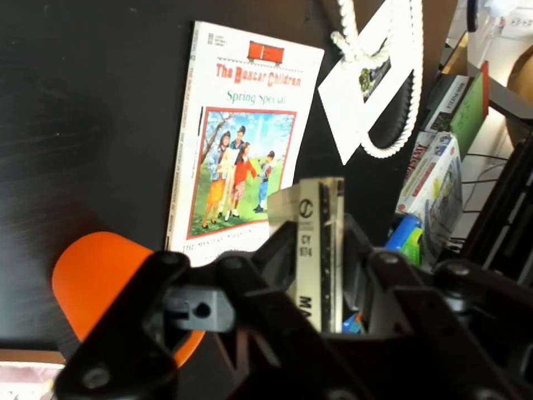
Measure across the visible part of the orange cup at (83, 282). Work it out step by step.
True size ≈ 5.7 cm
Edges: (62, 310), (120, 235)
Size in pixels = √((120 - 62)² + (310 - 235)²) = 95 px
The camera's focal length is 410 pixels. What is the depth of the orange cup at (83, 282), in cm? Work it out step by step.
Distance = focal length × true size / size in pixels = 410 × 5.7 / 95 = 24.6 cm
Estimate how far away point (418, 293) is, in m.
0.101
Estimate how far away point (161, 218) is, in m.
0.321
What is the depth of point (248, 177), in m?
0.361
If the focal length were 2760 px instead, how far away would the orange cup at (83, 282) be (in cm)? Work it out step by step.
Distance = focal length × true size / size in pixels = 2760 × 5.7 / 95 = 165.6 cm
